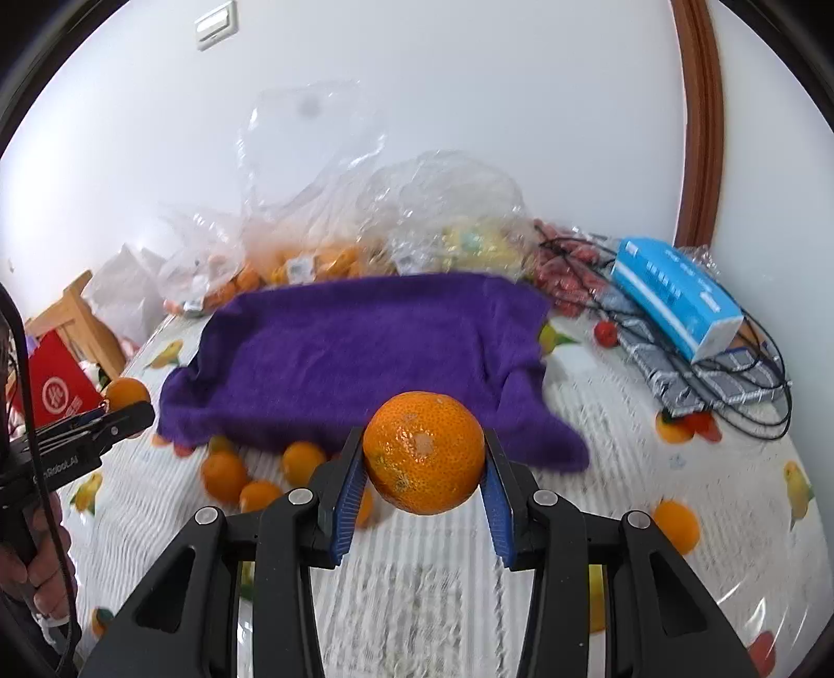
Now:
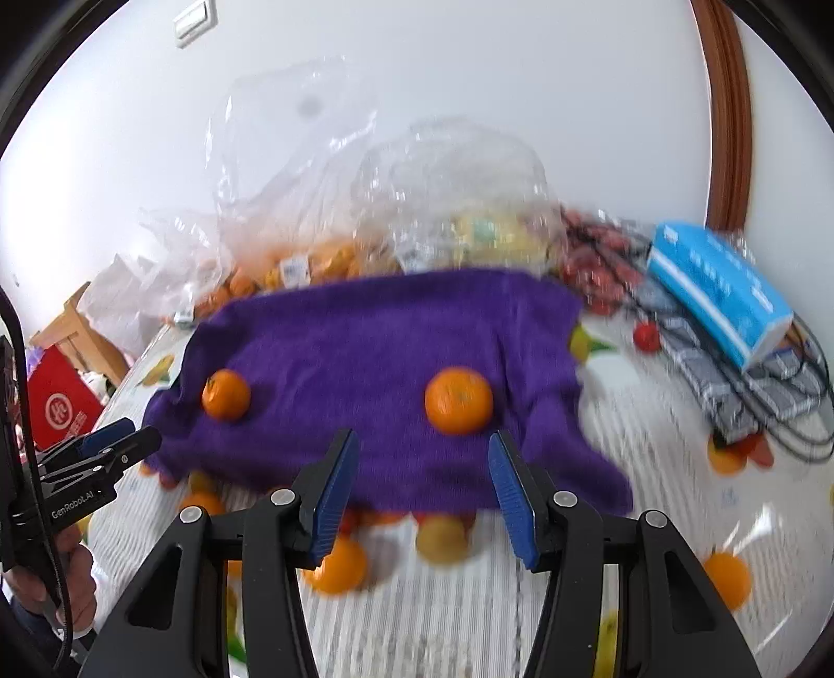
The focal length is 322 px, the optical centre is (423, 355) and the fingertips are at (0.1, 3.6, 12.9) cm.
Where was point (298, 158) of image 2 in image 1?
[324, 174]
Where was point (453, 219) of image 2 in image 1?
[445, 231]
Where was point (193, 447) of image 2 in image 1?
[214, 414]
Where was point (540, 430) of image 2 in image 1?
[510, 399]
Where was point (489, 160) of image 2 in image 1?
[478, 182]
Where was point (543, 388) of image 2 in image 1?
[514, 368]
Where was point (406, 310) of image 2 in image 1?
[402, 306]
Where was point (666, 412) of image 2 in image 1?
[619, 392]
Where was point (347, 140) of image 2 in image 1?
[360, 159]
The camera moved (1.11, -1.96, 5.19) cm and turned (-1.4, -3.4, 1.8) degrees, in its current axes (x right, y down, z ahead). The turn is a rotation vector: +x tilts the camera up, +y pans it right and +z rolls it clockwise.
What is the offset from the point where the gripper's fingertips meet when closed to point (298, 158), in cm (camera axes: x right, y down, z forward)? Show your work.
Same point in image 1: (324, 174)
Lens distortion: too large to triangulate
Depth ≈ 23.3 cm
Right of the camera ≈ -11.1 cm
Down from the camera ≈ -17.6 cm
From the fingertips = (right, down, depth) − fingertips = (-11.1, -17.6, 23.3) − (0.1, 3.6, 12.9) = (-11.2, -21.2, 10.4) cm
Between the fingers? no
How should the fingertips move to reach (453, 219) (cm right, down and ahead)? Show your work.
Same point in image 1: (445, 231)
Lens distortion: small
Corrected for the turn = (445, 231) rotated by (1.4, 3.4, -1.8) degrees = (461, 220)
Disparity in x = 461 − 453 = 8 px, too small to triangulate
Depth ≈ 27.7 cm
Right of the camera ≈ 2.8 cm
Down from the camera ≈ -12.5 cm
From the fingertips = (right, down, depth) − fingertips = (2.8, -12.5, 27.7) − (0.1, 3.6, 12.9) = (2.7, -16.1, 14.8) cm
Between the fingers? no
